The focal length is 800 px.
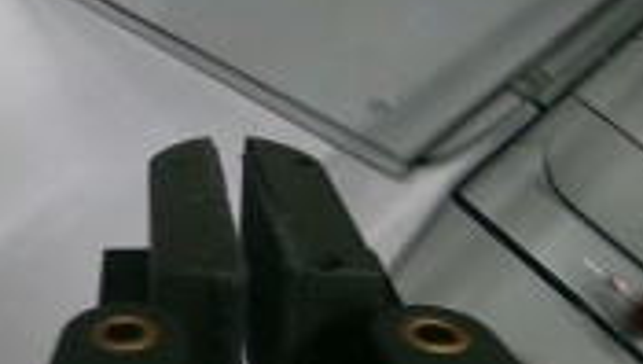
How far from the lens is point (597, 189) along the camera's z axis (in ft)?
0.667

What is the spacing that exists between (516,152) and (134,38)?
0.095 meters

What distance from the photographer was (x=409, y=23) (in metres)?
0.220

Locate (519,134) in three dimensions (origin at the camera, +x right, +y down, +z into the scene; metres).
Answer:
(0.047, -0.012, 0.206)

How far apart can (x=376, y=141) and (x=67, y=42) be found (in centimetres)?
7.6

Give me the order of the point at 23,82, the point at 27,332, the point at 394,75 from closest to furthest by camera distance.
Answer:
the point at 27,332 < the point at 23,82 < the point at 394,75

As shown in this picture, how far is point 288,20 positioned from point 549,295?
90 mm

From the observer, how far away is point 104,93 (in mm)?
176

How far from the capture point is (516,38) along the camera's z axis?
0.228 metres

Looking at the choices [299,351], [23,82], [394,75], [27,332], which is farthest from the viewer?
[394,75]

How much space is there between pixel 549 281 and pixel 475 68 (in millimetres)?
61

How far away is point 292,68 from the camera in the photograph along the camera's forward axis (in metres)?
0.198

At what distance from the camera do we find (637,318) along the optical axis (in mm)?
185

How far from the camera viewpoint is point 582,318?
0.596 feet

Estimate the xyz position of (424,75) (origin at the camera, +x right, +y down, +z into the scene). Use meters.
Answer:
(0.025, -0.027, 0.210)

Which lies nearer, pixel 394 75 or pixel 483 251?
pixel 483 251

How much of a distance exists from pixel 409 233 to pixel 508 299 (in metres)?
0.024

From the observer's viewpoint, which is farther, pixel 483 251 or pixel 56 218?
pixel 483 251

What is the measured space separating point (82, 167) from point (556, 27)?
140 millimetres

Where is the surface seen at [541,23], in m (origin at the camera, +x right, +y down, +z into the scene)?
(0.059, -0.044, 0.236)

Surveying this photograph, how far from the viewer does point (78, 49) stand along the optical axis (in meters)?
0.181

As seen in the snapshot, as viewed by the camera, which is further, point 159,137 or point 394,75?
point 394,75

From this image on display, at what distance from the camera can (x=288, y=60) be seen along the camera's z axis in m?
0.199
